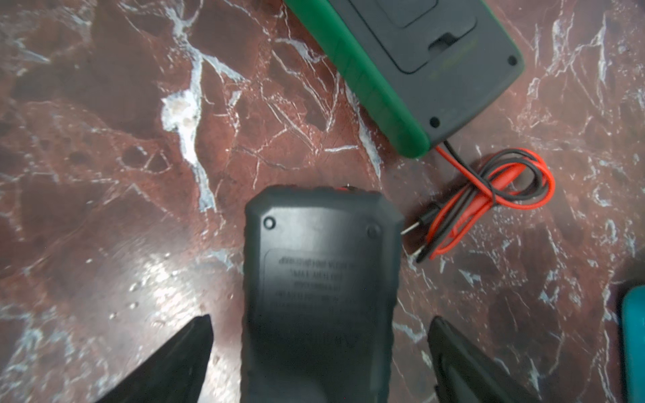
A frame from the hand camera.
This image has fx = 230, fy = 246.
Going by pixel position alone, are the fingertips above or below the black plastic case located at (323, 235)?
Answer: Below
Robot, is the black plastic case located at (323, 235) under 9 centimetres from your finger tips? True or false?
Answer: True
